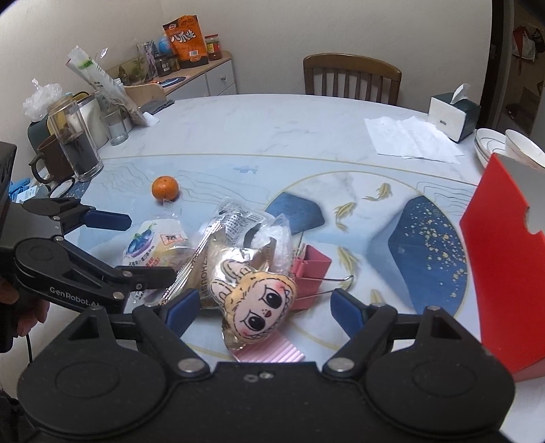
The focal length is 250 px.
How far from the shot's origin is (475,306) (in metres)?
0.186

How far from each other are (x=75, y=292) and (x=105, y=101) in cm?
56.9

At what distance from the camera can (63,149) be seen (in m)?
0.354

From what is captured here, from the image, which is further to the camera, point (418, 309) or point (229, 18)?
point (229, 18)

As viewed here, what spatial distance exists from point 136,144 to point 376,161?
0.480 m

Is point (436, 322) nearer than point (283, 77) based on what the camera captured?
Yes

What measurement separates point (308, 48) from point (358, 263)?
3.735 feet

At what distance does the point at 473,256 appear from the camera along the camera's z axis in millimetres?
216

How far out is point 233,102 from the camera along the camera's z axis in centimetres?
57.1

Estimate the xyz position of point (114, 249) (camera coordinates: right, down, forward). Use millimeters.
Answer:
(-193, 21, 280)

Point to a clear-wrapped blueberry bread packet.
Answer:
(153, 245)

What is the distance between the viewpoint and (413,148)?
0.372m

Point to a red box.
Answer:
[504, 259]

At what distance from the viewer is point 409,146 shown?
0.375m

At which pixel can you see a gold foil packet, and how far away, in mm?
(218,269), 183 mm

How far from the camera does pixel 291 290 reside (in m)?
0.164

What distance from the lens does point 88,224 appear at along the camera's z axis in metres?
0.210

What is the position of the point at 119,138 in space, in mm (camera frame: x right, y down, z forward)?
(-351, -225, 500)

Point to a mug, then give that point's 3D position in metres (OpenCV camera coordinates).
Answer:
(57, 161), at (-0.465, -0.158, 0.403)

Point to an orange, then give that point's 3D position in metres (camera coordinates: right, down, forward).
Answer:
[165, 187], at (-0.134, -0.059, 0.312)

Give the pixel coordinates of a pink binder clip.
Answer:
(312,269)

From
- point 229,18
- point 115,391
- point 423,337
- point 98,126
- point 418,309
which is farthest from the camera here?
point 229,18

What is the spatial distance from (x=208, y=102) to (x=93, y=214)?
1.683 feet
